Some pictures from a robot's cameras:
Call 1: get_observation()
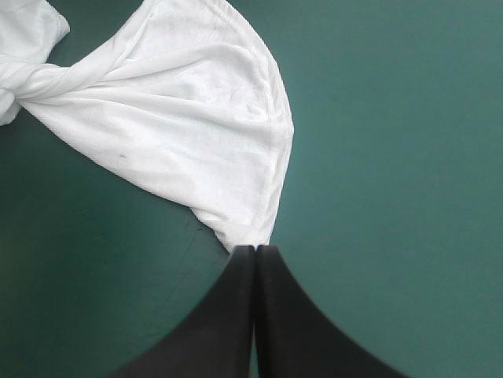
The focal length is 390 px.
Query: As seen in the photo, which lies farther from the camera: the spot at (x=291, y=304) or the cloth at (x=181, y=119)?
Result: cloth at (x=181, y=119)
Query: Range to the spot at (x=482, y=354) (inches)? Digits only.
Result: 14.4
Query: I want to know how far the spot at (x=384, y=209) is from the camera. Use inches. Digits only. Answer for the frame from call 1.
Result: 15.9
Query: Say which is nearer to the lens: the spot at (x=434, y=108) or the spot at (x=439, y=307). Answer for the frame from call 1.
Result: spot at (x=439, y=307)
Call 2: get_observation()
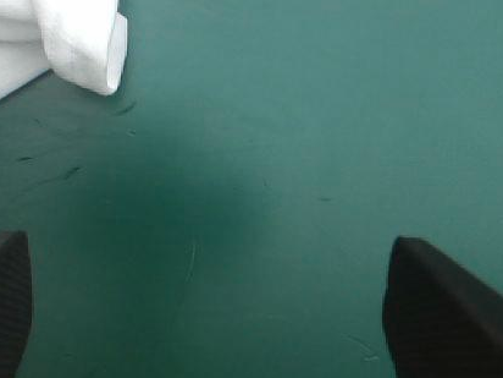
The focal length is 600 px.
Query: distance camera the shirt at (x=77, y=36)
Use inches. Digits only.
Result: 8.6
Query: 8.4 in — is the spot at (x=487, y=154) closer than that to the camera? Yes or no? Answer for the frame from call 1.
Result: No.
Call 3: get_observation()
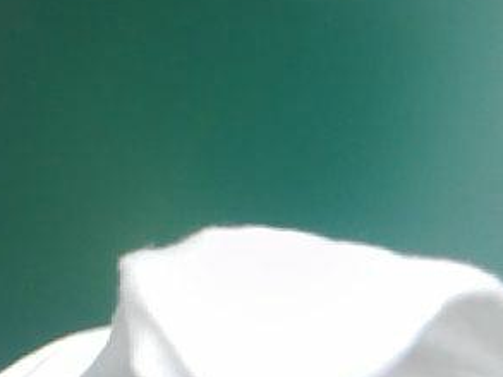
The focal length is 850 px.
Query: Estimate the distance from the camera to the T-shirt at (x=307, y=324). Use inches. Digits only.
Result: 4.4
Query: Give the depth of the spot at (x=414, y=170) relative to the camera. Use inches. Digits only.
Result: 24.8
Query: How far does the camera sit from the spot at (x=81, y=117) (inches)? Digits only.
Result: 28.8
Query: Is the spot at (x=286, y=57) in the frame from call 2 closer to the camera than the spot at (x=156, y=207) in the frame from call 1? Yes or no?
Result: Yes.
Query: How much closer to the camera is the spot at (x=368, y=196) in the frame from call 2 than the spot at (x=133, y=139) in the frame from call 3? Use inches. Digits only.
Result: 17.6
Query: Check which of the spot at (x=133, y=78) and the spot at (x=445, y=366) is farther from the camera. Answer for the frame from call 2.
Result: spot at (x=133, y=78)
